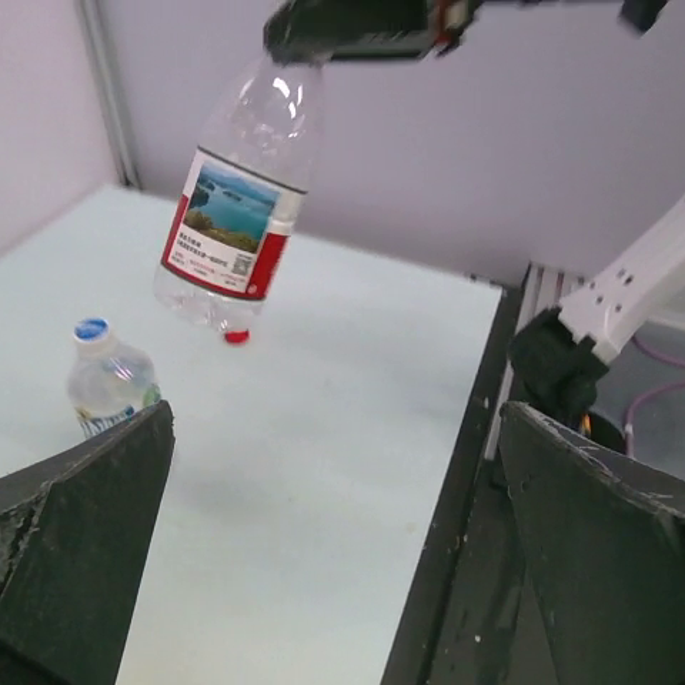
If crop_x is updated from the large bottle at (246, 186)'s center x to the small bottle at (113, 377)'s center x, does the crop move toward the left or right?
Left
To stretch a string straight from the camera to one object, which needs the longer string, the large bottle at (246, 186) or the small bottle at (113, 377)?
The small bottle
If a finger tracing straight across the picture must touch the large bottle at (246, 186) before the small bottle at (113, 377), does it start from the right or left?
Right
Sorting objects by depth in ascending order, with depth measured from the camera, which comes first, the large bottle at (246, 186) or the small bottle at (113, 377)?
The large bottle
